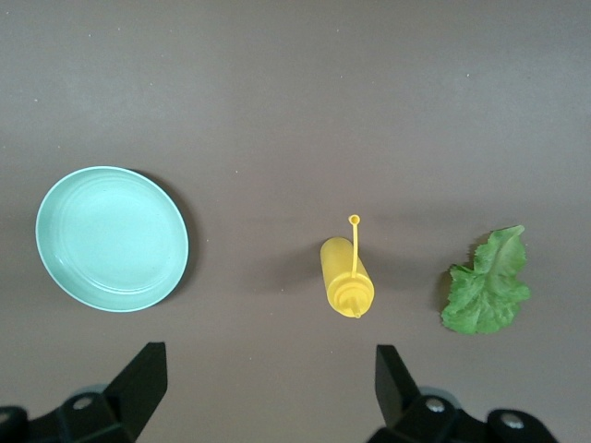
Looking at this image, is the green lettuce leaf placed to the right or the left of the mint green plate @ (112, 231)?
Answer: right
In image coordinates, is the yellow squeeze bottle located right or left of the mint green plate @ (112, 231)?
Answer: right
